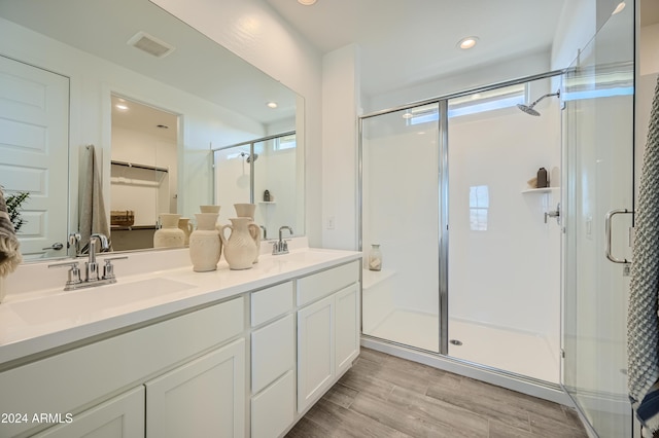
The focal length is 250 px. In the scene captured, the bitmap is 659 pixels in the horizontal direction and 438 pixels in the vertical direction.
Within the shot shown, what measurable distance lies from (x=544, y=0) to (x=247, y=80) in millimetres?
2205

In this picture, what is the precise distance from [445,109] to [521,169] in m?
1.16

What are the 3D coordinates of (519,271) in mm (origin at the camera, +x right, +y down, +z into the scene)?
(1924, 537, 2576)

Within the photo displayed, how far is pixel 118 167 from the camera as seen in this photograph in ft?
3.89

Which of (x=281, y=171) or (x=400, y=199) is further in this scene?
(x=400, y=199)

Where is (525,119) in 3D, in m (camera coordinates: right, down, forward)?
(1.94, -0.98, 2.52)

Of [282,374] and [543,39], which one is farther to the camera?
[543,39]

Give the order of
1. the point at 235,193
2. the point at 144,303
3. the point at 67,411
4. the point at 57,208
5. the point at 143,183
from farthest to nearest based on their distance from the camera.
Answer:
1. the point at 235,193
2. the point at 143,183
3. the point at 57,208
4. the point at 144,303
5. the point at 67,411

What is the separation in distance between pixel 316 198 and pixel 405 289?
1529 mm

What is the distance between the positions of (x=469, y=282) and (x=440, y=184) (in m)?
1.32

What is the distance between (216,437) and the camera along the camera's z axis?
93cm

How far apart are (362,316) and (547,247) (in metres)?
1.89

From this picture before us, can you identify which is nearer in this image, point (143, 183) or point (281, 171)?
point (143, 183)

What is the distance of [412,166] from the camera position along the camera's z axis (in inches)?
116

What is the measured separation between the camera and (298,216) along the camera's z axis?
2.23 metres

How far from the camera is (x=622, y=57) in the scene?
3.56 feet

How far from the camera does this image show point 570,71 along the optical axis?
1.58 metres

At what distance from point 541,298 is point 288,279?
102 inches

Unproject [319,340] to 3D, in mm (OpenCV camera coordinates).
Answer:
(-57, 706, 1472)

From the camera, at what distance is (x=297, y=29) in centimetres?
214

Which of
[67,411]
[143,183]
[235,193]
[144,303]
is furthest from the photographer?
[235,193]

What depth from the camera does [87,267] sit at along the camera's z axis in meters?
1.02

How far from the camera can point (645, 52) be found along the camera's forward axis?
3.13 feet
